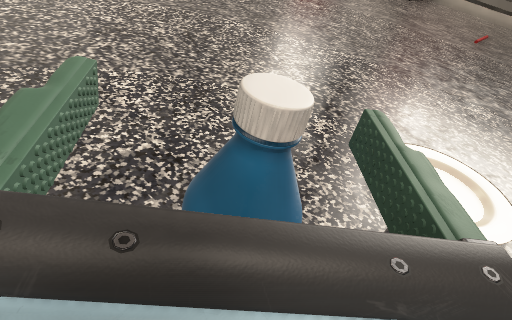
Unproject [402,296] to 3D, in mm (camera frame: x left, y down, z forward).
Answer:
(-26, 24, 62)

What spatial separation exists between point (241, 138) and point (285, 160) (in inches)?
0.87

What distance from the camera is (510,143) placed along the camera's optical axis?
62.3cm

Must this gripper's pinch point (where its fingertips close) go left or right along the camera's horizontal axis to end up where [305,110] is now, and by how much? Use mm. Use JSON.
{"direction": "right", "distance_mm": 28}

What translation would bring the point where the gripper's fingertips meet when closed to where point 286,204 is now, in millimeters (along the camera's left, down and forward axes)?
(-23, 44, 13)

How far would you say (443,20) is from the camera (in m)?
1.532

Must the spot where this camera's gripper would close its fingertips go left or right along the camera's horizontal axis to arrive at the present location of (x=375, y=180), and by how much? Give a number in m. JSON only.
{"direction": "right", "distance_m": 0.055}

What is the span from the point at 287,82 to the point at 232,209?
61 mm

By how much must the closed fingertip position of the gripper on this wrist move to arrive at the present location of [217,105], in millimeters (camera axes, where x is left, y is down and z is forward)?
(45, -53, 341)

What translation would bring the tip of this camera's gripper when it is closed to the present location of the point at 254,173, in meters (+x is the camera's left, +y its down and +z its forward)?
(-0.008, 0.029, 0.002)

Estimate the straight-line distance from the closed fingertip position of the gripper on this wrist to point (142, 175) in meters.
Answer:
0.226

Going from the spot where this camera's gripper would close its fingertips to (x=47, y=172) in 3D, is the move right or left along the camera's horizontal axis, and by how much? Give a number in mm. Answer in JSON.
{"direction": "left", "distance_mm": 51}

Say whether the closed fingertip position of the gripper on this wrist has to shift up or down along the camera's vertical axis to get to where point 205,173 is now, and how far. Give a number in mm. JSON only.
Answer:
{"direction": "down", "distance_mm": 29}

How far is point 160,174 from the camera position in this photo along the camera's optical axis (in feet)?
1.165

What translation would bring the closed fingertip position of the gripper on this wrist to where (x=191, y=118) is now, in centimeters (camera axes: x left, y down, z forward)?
(7.4, -3.0, 30.0)

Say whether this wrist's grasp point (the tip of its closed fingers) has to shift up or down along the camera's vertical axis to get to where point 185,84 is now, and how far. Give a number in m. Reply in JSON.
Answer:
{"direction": "up", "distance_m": 0.088}

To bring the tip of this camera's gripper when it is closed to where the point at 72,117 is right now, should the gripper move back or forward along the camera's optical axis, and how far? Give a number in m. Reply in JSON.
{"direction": "back", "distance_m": 0.037}

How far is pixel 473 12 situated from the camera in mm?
1875

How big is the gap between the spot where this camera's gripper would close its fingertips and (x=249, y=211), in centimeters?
4.6

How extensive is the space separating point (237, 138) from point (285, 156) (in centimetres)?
2.3
